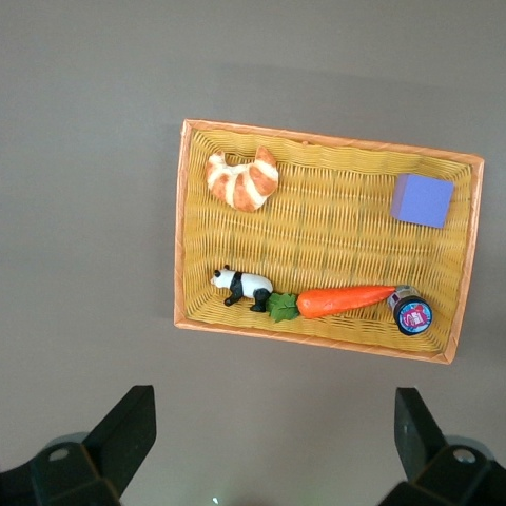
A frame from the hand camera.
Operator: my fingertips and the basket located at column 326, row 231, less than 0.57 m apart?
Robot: yes
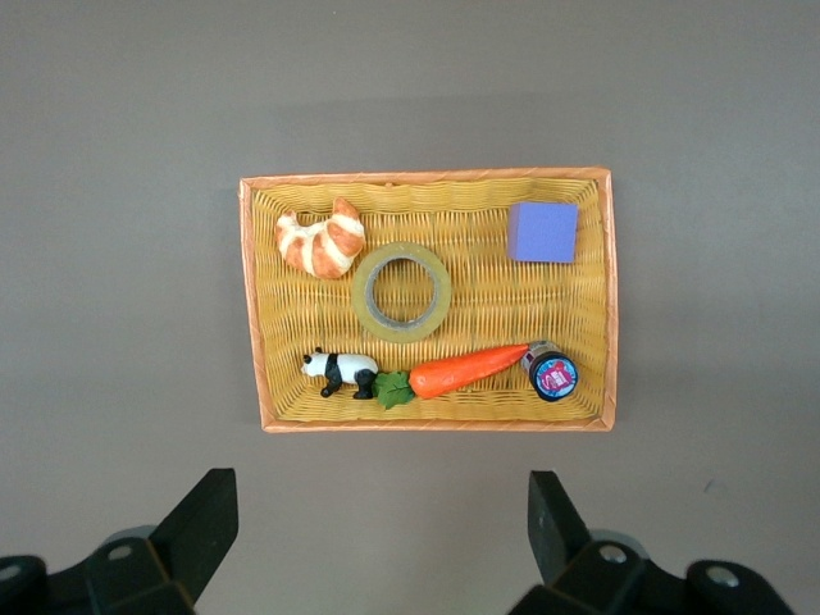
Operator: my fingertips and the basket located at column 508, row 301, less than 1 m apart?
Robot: yes
